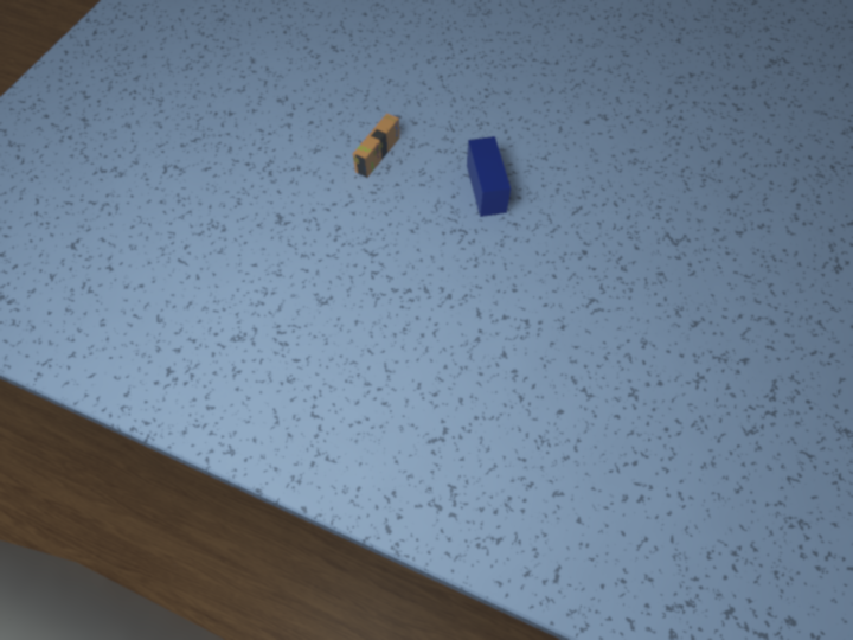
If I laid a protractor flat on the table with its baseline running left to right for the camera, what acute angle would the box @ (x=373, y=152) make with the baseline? 59°.
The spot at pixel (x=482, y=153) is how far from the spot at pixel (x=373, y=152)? 11cm.
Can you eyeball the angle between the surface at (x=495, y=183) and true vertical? 90°.
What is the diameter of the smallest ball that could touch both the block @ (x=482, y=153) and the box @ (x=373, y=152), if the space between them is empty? 8cm.
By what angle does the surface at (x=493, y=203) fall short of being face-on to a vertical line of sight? 90°.
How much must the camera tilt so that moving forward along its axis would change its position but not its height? 62°.
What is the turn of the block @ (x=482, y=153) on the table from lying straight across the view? 80°.
